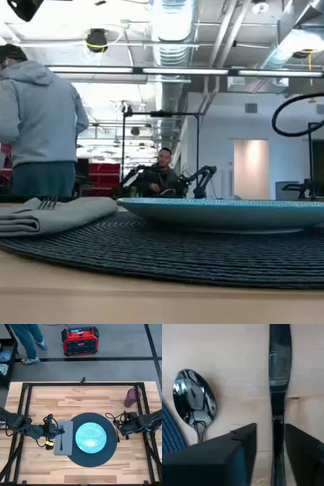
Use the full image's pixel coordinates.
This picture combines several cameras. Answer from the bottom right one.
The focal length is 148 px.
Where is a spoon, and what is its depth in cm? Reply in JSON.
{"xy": [194, 405], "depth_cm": 12.6}
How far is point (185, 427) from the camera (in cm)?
14.1
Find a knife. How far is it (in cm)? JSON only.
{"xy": [279, 378], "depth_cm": 12.2}
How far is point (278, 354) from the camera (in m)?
0.123
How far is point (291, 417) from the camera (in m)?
0.131
